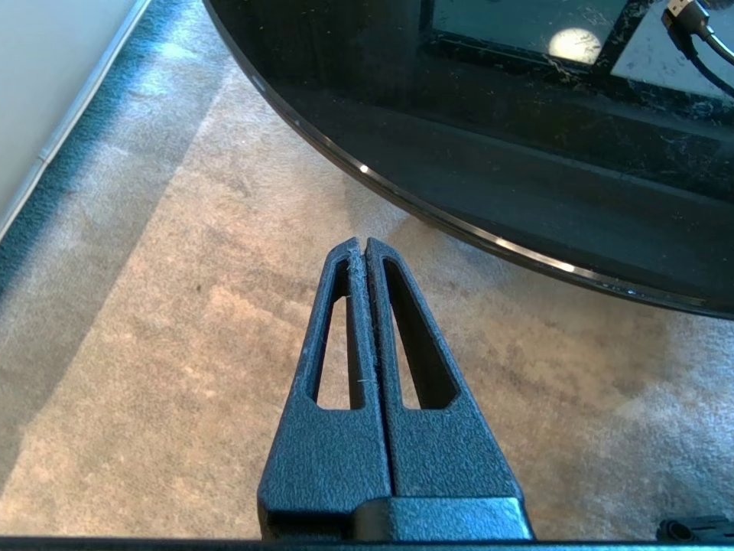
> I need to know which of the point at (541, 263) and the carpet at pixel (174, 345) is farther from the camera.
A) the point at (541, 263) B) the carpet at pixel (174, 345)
B
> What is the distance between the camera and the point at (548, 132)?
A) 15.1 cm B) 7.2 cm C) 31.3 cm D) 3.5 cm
C
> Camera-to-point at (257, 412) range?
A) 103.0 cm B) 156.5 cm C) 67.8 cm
C
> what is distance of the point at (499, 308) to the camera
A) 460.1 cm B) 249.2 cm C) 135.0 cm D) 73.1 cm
D
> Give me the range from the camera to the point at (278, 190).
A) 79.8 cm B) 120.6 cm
A
